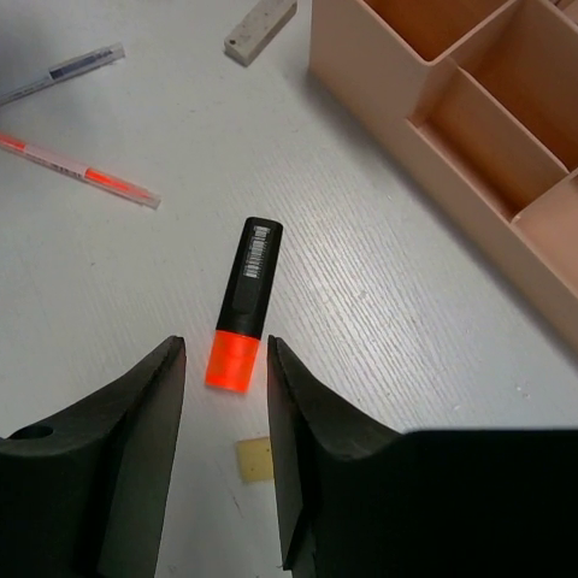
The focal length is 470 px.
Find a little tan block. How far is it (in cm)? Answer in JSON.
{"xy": [254, 459], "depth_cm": 26.7}
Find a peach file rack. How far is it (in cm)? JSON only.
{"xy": [485, 133], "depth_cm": 25.6}
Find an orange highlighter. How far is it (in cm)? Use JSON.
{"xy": [245, 301], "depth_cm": 27.8}
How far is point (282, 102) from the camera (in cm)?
31.3
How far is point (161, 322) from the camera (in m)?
0.295
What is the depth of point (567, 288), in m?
0.239
